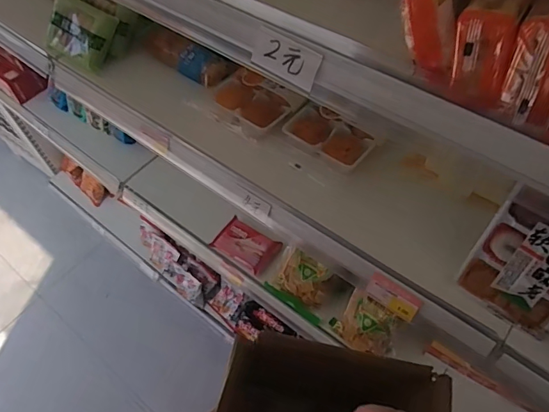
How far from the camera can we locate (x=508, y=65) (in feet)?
0.971

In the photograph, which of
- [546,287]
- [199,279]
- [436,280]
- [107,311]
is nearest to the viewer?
[546,287]

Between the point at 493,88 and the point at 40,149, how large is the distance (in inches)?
74.86

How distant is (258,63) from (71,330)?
62.60 inches

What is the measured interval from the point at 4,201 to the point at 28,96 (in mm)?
734

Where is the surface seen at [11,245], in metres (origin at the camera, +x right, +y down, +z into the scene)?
(-1.083, 0.165, 1.832)

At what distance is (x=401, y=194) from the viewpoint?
2.102 ft

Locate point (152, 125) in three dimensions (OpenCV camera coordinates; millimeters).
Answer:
(-216, -142, 787)

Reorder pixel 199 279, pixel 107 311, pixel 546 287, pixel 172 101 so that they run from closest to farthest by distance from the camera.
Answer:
1. pixel 546 287
2. pixel 172 101
3. pixel 199 279
4. pixel 107 311

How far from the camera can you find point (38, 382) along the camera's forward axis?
158.6 centimetres

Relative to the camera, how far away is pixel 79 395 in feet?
5.274

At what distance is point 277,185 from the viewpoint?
0.671 metres

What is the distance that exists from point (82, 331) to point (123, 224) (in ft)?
1.416

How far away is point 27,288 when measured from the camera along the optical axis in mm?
1751

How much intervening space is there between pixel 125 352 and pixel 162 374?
165 mm

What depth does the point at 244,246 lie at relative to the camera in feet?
3.457

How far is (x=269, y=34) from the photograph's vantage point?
0.401m

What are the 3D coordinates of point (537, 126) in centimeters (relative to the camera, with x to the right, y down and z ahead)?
(17.9, -5.4, 30.3)

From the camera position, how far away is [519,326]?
0.531 meters

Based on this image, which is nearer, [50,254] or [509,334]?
[509,334]

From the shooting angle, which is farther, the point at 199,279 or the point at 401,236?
the point at 199,279

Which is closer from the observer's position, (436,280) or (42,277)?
(436,280)

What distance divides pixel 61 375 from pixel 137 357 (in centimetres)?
26.7
